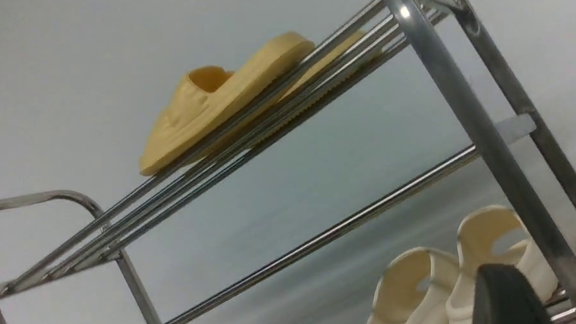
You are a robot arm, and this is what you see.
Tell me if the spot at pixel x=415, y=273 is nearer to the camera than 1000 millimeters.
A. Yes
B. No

A

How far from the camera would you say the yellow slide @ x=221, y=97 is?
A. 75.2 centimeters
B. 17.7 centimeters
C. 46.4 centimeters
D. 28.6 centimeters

C

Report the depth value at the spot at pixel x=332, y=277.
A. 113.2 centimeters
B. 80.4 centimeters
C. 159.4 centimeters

B

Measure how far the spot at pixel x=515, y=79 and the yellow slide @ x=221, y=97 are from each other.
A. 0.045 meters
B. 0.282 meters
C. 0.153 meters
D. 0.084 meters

B

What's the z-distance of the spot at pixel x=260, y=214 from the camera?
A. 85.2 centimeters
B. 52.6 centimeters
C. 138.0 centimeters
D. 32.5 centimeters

A

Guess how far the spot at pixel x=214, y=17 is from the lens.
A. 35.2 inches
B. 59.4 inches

A

